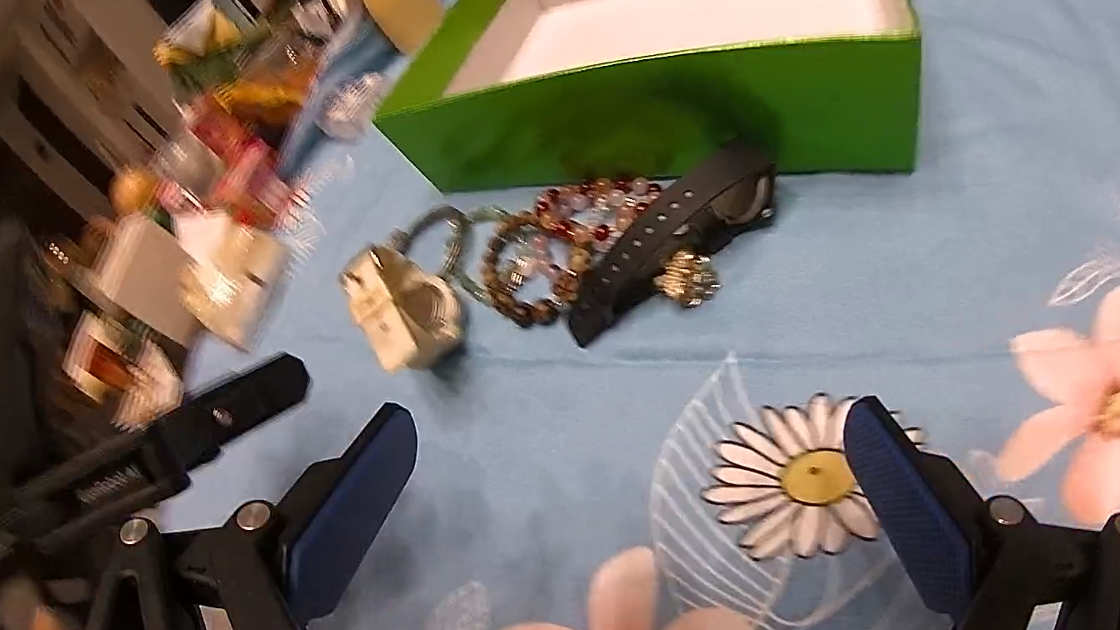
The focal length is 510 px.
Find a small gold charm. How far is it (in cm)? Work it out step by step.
Location: (689, 281)
Edge pixels: (668, 261), (712, 296)
Apparent size = √((712 − 668)² + (296 − 261)²) = 56 px
Actual size ≈ 2.3 cm
Distance = focal length × actual size / apparent size = 510 × 2.3 / 56 = 20.9 cm
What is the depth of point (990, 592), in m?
0.046
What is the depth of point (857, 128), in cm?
18.9
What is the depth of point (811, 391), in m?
0.173
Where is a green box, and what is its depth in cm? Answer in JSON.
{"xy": [624, 40], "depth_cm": 33.0}
